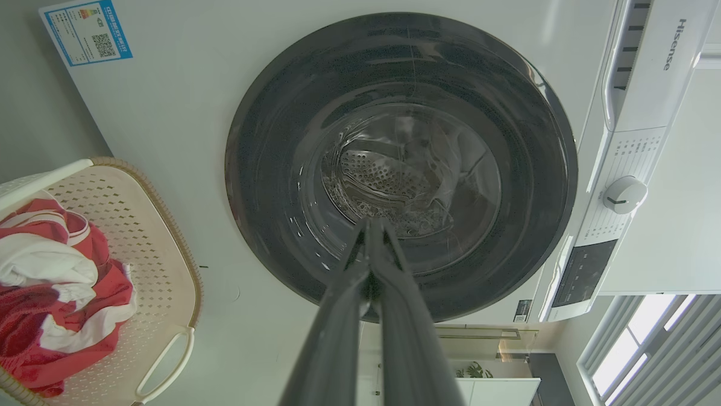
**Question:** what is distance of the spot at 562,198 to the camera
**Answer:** About 36.7cm from the camera.

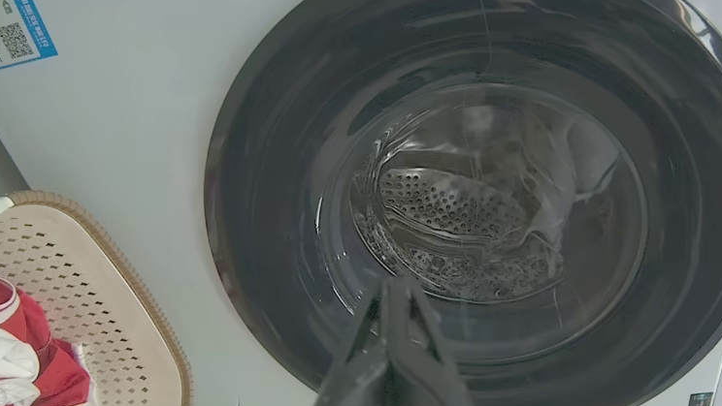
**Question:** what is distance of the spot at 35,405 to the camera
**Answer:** About 45.2cm from the camera.

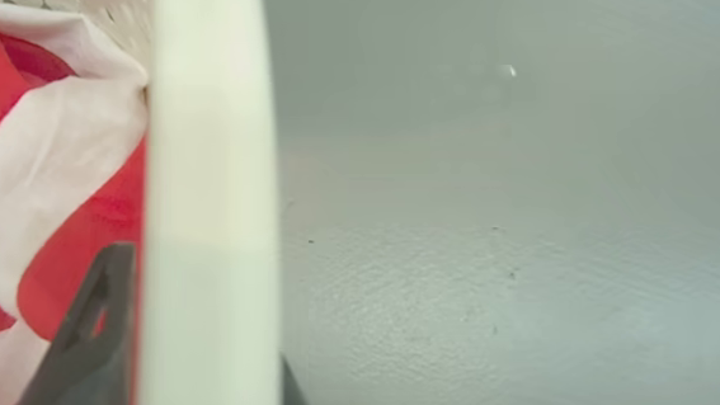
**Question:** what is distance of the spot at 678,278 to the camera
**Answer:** About 21.5cm from the camera.

